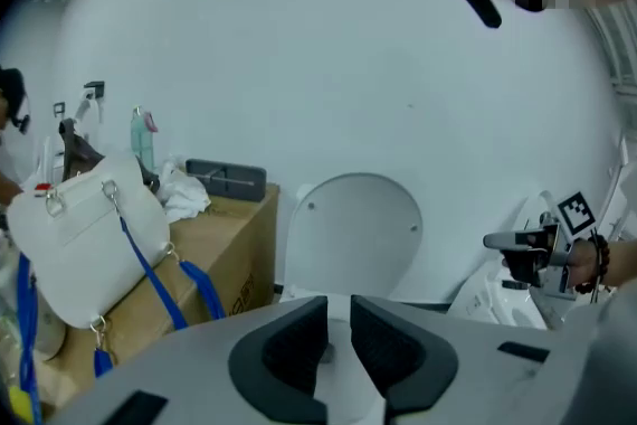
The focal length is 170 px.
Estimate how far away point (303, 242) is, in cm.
44.7
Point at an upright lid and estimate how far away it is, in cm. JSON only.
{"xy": [352, 234], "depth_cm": 44.5}
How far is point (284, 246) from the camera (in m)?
0.75
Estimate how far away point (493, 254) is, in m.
0.79
